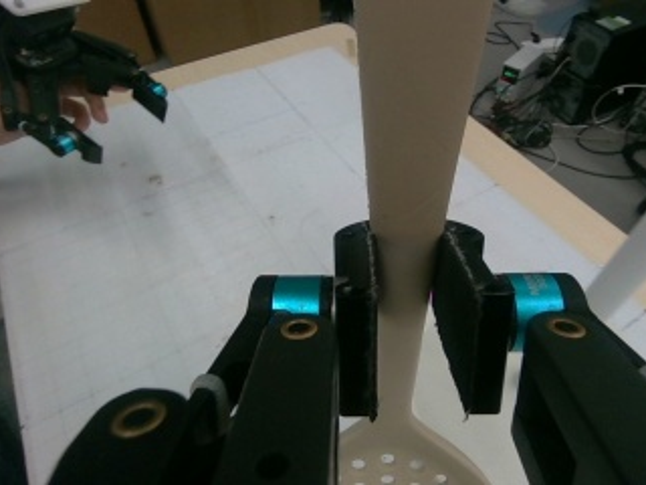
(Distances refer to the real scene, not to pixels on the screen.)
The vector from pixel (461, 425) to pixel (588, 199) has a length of 1349 millimeters.
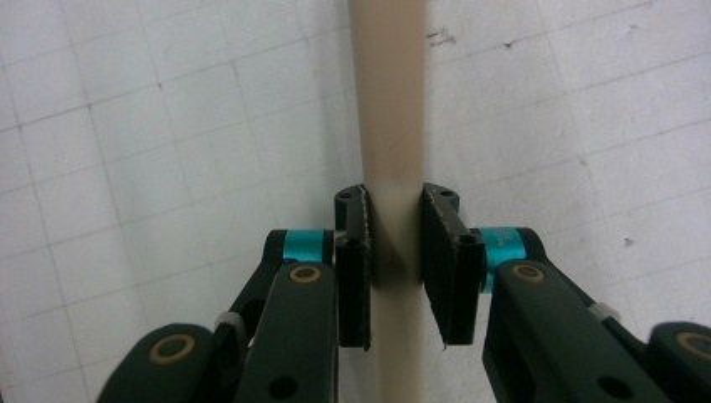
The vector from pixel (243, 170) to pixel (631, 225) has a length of 119 millimeters.
